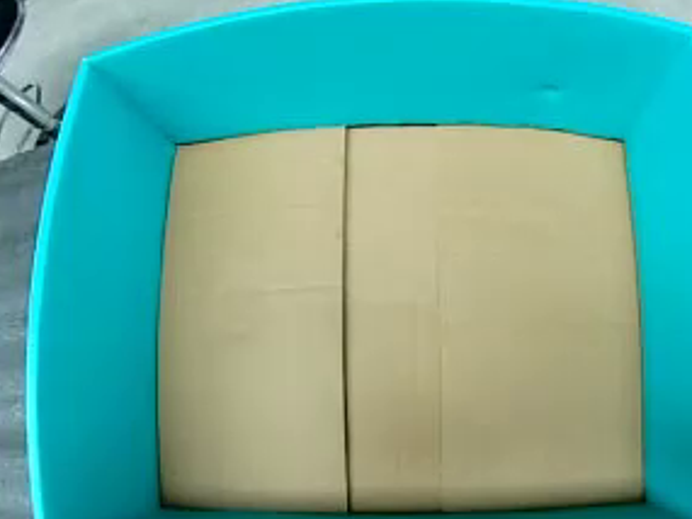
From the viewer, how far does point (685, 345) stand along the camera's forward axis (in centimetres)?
25.2

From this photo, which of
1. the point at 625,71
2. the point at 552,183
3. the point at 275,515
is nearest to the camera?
the point at 625,71

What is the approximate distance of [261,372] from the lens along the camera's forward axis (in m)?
0.348

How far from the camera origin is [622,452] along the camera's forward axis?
0.296m

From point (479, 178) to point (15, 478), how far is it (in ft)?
1.541

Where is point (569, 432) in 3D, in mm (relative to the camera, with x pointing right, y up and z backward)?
(150, -113, -306)

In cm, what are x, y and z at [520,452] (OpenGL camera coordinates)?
(11.5, -12.5, -30.7)

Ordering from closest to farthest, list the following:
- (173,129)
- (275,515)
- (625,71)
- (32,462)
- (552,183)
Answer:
1. (32,462)
2. (625,71)
3. (275,515)
4. (552,183)
5. (173,129)

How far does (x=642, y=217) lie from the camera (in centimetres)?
32.4

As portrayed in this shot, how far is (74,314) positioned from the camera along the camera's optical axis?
0.898ft

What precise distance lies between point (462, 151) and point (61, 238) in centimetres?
27.6

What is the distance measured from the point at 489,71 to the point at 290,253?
0.184 m

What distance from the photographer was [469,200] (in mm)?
362

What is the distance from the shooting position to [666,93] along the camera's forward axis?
27.3 centimetres

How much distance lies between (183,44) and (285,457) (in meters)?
0.278

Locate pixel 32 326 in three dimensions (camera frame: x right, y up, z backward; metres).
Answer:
(-0.172, -0.024, -0.242)

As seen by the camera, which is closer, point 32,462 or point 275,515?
point 32,462

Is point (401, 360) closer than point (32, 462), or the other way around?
point (32, 462)

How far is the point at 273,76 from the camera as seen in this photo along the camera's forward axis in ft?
1.080

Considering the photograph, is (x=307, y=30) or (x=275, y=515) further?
(x=275, y=515)

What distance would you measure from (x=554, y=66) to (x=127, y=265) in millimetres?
307

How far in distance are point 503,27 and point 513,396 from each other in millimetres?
236

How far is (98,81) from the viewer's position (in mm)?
297
